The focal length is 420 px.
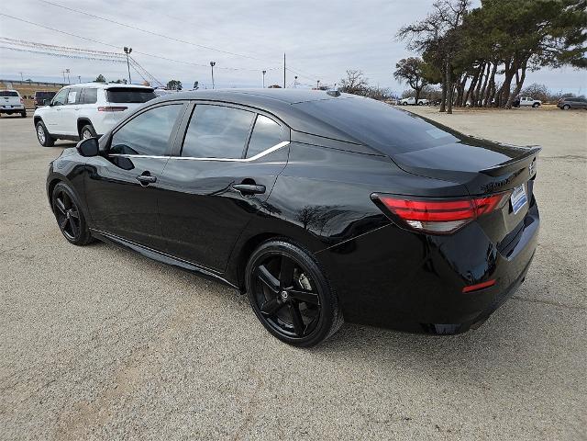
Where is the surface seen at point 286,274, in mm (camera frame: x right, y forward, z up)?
(-42, 2590, -329)

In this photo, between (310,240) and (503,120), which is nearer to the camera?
(310,240)

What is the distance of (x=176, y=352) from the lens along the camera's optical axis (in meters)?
2.65

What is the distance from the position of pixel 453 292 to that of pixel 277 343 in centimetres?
120

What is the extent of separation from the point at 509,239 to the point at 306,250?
113cm

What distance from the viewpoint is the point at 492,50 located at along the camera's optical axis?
3575 centimetres

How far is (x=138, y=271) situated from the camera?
12.5 ft

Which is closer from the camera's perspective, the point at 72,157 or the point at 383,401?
the point at 383,401

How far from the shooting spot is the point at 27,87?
74.4 meters

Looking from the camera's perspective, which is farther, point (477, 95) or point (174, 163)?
point (477, 95)

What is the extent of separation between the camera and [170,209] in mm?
3109

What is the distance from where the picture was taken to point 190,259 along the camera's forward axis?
10.3 ft

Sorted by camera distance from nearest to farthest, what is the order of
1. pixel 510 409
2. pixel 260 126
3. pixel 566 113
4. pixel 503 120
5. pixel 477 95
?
pixel 510 409
pixel 260 126
pixel 503 120
pixel 566 113
pixel 477 95

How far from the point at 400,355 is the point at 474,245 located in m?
0.92

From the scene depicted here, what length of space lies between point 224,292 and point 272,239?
104cm

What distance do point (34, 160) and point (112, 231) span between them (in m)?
7.94

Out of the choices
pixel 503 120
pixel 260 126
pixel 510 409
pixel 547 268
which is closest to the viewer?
pixel 510 409

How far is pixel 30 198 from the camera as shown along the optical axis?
6.43m

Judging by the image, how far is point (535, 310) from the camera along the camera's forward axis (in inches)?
120

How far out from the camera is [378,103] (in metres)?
3.36

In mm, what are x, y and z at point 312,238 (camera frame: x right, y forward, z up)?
(104, 2342, -99)

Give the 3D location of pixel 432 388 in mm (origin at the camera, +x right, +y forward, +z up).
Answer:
(764, 2326, -921)

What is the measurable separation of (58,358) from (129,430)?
850 mm
